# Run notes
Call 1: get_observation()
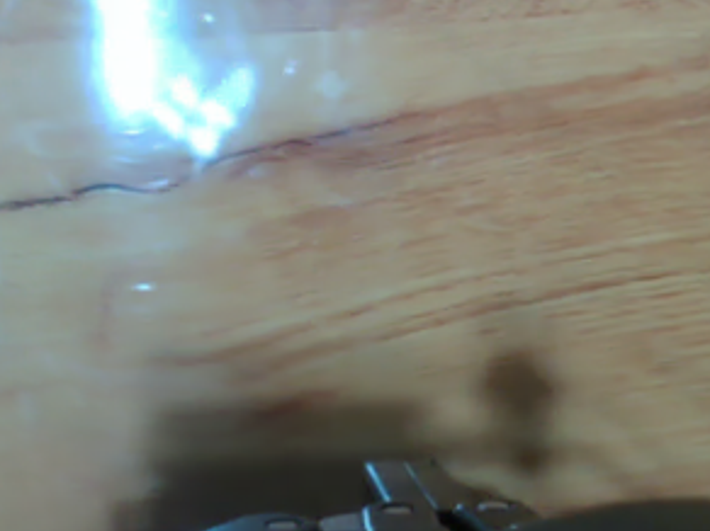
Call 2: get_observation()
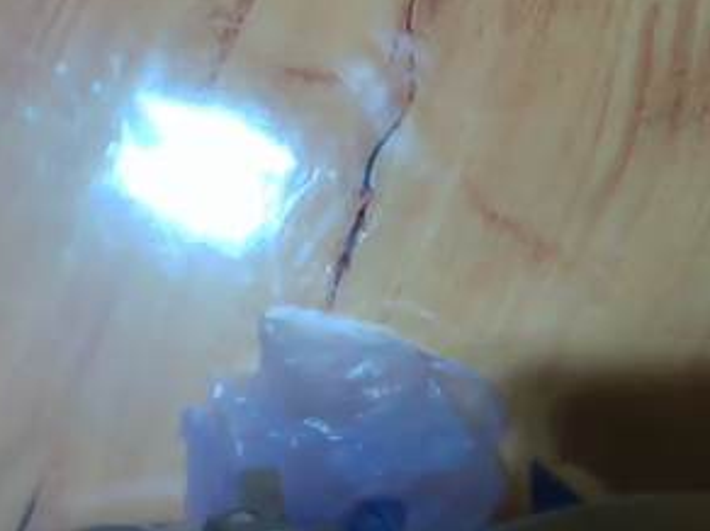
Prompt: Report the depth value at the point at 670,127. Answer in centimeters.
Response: approx. 32.9 cm

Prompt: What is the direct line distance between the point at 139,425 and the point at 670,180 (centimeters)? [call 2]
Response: approx. 17.0 cm

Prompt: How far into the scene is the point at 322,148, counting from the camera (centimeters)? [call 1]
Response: approx. 39.8 cm

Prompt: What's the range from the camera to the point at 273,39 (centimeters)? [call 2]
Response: approx. 32.7 cm

